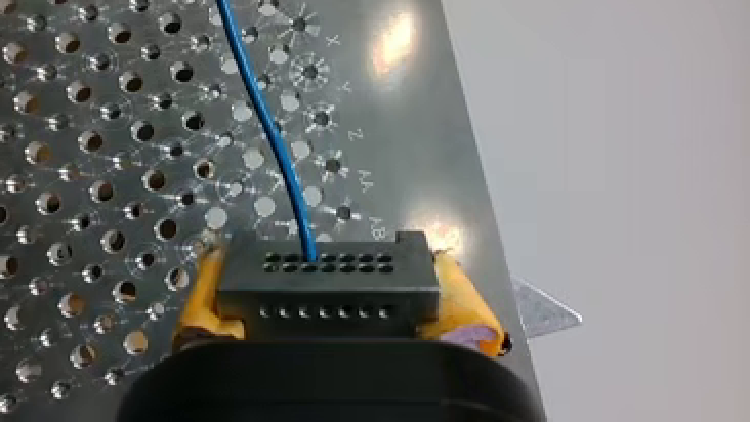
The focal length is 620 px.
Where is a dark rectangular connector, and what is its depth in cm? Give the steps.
Location: (359, 293)
Endpoints: (220, 285), (437, 285)
Apparent size = 437 - 220 = 217 px
Physical size: about 4.1 cm
Depth = focal length * physical size / apparent size = 620 * 4.1 / 217 = 11.7 cm
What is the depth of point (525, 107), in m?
0.278
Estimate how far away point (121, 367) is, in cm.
23.6
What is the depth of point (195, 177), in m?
0.244
